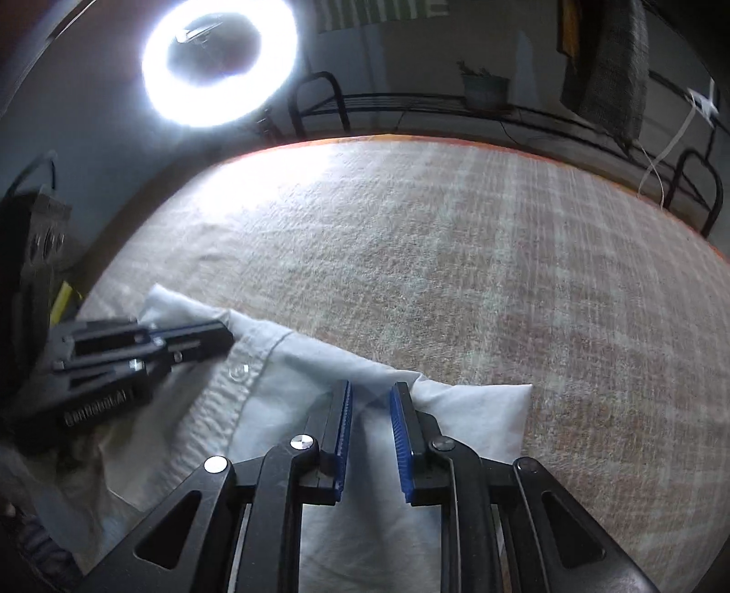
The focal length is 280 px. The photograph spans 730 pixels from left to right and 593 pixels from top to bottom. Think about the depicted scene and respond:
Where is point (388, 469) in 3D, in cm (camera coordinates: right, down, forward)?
(0.9, 6.5, 10.5)

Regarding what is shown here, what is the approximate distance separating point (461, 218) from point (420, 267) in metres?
0.06

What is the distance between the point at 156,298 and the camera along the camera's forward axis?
0.19m

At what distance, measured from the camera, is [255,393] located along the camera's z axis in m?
0.14

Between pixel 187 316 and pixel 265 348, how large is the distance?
79 millimetres

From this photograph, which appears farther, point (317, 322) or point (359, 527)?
point (317, 322)

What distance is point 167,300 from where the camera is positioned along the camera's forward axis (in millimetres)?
187

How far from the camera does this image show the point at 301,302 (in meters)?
0.18

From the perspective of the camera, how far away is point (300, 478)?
68mm

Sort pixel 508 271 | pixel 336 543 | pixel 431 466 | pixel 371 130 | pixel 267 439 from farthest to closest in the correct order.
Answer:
1. pixel 371 130
2. pixel 508 271
3. pixel 267 439
4. pixel 336 543
5. pixel 431 466

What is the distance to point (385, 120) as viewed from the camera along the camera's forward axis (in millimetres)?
956

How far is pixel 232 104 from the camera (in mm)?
323

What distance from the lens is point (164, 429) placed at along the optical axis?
0.444 feet

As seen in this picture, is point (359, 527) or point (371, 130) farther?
point (371, 130)

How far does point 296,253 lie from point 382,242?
2.63 inches

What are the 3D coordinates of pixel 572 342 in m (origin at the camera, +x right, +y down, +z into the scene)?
(0.115, 0.015, 0.124)

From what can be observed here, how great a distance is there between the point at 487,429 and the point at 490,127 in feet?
3.71
